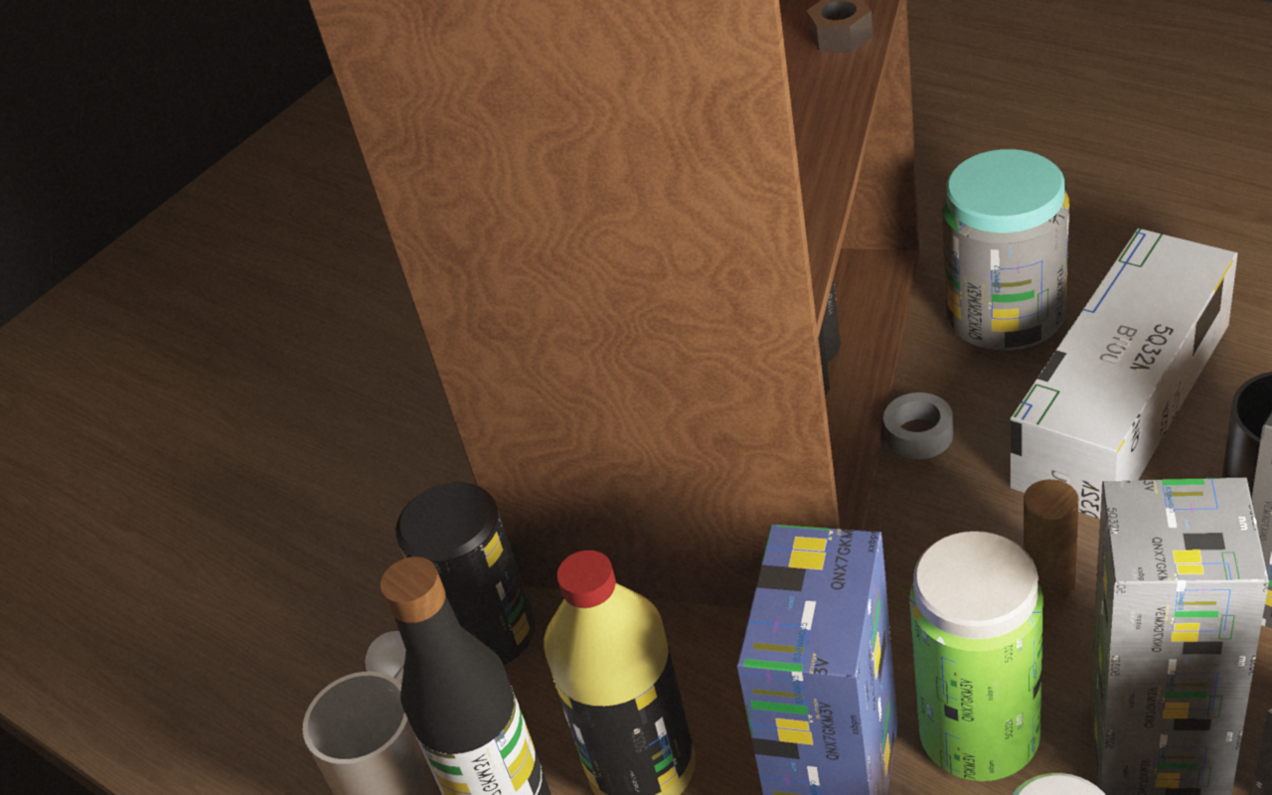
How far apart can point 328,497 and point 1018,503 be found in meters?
0.51

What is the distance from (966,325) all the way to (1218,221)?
0.799 feet

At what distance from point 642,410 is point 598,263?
0.11 meters

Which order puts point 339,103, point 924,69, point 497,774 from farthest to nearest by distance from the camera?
point 339,103 → point 924,69 → point 497,774

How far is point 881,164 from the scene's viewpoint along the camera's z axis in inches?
48.22

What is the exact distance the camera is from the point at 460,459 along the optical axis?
1.20 m

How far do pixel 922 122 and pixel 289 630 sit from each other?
71.9cm

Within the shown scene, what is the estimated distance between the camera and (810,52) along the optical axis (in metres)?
1.07

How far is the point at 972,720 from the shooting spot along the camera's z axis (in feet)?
2.91

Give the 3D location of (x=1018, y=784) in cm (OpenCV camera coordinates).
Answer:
(22.5, 22.8, 92.8)

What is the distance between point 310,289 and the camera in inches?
54.68

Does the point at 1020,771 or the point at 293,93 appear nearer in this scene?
the point at 1020,771

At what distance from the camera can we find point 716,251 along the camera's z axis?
837 millimetres

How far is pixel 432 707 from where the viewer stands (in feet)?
2.79

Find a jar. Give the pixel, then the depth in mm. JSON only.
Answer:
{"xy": [978, 654], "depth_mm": 842}

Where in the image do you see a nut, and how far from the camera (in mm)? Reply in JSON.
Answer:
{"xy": [840, 25], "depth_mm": 1052}

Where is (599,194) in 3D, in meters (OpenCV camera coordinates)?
(-0.019, -0.107, 0.830)

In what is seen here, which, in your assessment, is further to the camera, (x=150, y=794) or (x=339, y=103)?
(x=339, y=103)

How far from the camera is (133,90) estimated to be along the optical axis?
145.9 cm
